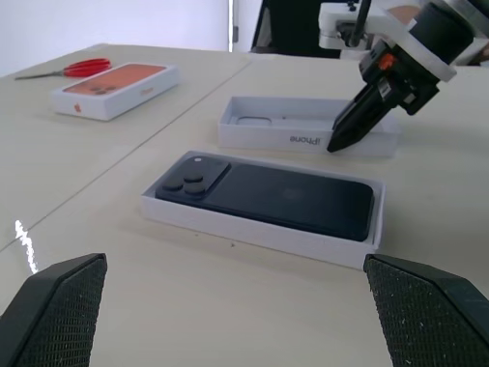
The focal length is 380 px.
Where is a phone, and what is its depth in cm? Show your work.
Pixel: (266, 187)
Edges: (169, 176), (371, 214)
Span in the image = √((371 − 169)² + (214 − 176)²) = 206 px
Physical span ≈ 15.6 cm
Distance from the camera = focal length × physical span / span in the image = 380 × 15.6 / 206 = 28.8 cm
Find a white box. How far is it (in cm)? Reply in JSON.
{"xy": [111, 92], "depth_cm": 48.6}
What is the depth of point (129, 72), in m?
0.559
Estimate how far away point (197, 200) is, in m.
0.288
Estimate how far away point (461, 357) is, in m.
0.066
